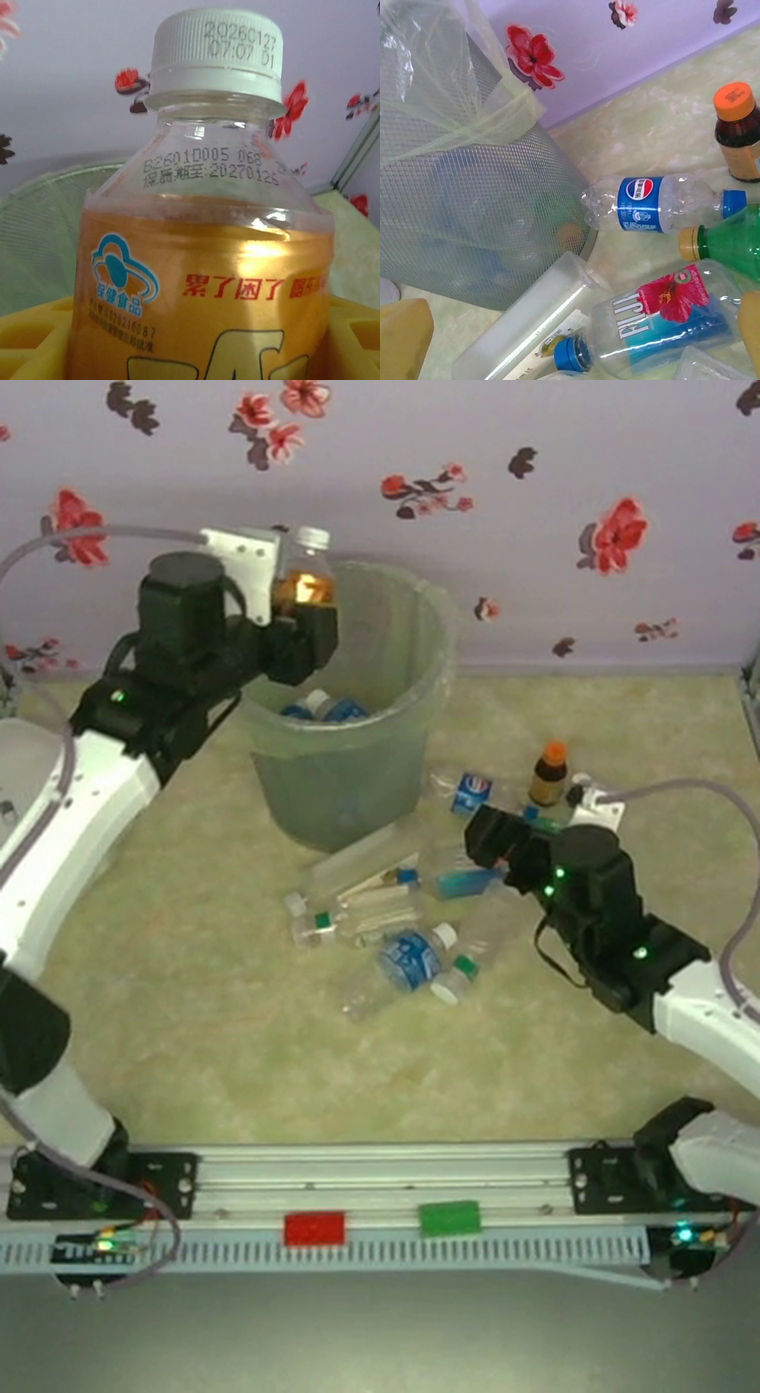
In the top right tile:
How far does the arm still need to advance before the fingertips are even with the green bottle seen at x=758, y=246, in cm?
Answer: ~10.8 cm
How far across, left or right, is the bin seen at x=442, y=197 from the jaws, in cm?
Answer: left 10.1 cm
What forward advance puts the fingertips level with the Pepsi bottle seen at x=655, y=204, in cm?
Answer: ~18.4 cm
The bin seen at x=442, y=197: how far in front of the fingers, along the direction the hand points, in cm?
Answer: ~13.2 cm
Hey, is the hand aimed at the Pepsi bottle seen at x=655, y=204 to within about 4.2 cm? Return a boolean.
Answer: false
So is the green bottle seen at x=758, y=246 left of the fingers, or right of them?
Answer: right
